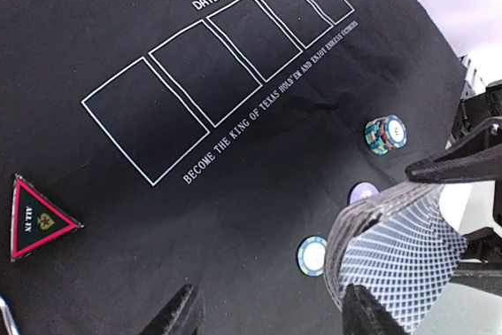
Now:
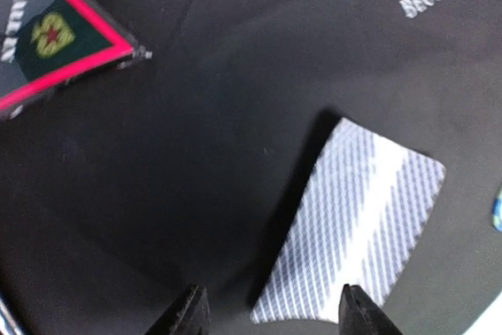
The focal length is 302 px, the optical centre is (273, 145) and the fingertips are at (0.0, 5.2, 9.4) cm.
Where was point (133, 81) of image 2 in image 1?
[79, 236]
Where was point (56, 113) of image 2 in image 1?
[51, 251]
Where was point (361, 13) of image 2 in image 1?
[163, 191]
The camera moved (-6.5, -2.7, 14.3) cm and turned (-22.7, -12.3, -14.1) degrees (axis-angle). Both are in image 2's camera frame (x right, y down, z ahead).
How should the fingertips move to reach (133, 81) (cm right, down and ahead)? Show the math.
Same point in image 1: (79, 236)
Lens distortion: too large to triangulate
Estimated depth ≈ 8.3 cm
Right of the camera ≈ -4.2 cm
Down from the camera ≈ -2.0 cm
From the fingertips = (right, down, depth) − fingertips = (-4.2, -2.0, 8.3) − (0.0, 5.2, 9.4) = (-4.2, -7.2, -1.1) cm
Would the fingertips close on that exact spot? no
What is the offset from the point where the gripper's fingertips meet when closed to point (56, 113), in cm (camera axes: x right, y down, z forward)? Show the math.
Same point in image 1: (51, 251)
Lens distortion: too large to triangulate
Estimated depth ≈ 7.7 cm
Right of the camera ≈ -6.8 cm
Down from the camera ≈ -1.0 cm
From the fingertips = (right, down, depth) − fingertips = (-6.8, -1.0, 7.7) − (0.0, 5.2, 9.4) = (-6.8, -6.2, -1.7) cm
Would the fingertips close on that exact spot? no
